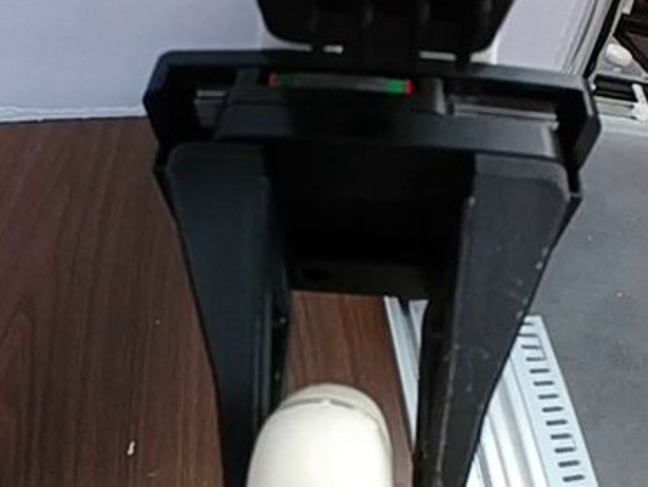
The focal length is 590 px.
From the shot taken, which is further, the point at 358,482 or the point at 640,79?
the point at 640,79

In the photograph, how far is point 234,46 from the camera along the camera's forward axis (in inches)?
23.89

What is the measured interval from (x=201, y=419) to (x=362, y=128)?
11.93 inches

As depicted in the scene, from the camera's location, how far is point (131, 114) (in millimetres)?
589

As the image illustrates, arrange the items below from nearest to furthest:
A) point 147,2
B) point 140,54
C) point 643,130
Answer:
1. point 147,2
2. point 140,54
3. point 643,130

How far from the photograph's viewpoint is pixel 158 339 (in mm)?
405

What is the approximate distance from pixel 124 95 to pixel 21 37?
0.14 meters

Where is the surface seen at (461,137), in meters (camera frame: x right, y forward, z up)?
(0.026, 0.109, 0.020)

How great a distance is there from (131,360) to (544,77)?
34.8cm

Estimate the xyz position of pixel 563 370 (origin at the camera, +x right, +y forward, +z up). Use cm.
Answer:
(18.5, 42.0, -9.6)

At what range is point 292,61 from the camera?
0.12 metres

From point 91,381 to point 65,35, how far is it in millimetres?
392

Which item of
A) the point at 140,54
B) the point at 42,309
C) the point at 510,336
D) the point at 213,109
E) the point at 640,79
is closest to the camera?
the point at 510,336

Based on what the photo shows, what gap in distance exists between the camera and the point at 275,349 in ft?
0.36

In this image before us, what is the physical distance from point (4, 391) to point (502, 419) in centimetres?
35.0

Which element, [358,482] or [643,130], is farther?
[643,130]

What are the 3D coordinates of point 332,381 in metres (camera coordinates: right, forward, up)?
(0.006, 0.398, -0.095)

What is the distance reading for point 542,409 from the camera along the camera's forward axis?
15.58 inches

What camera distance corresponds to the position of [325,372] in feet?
1.32

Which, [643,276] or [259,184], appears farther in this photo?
[643,276]

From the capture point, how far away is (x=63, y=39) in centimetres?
56.8

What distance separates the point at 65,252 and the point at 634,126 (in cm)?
68.5

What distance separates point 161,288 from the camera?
436mm
